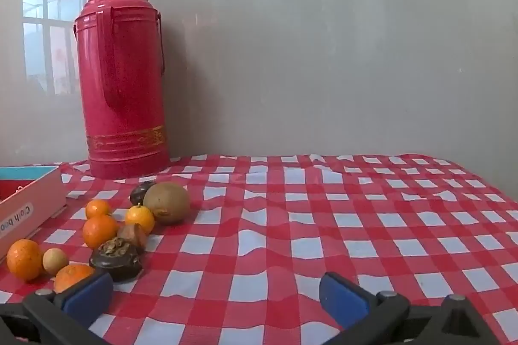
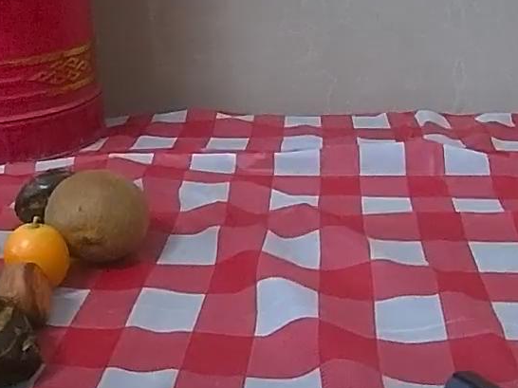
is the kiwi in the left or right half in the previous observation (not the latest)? left
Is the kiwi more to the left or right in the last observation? left
